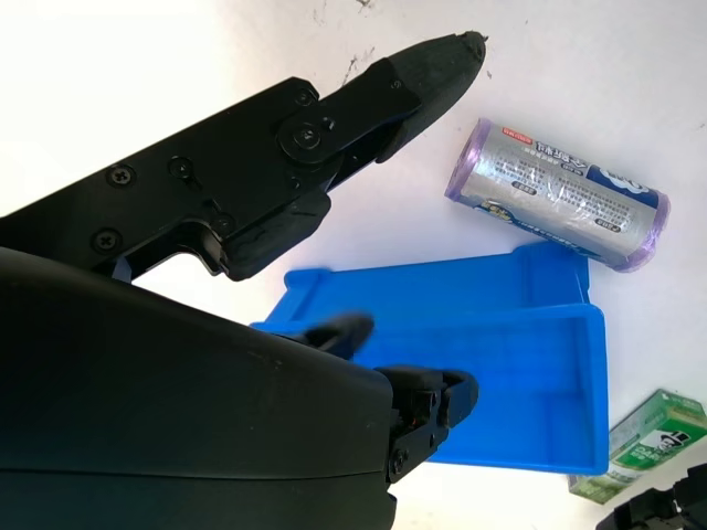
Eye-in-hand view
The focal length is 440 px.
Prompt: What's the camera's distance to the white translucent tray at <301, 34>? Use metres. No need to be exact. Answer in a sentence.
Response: I can't find the white translucent tray in this picture.

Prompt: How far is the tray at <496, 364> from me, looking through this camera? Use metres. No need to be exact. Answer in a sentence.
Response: It's about 0.38 m away.

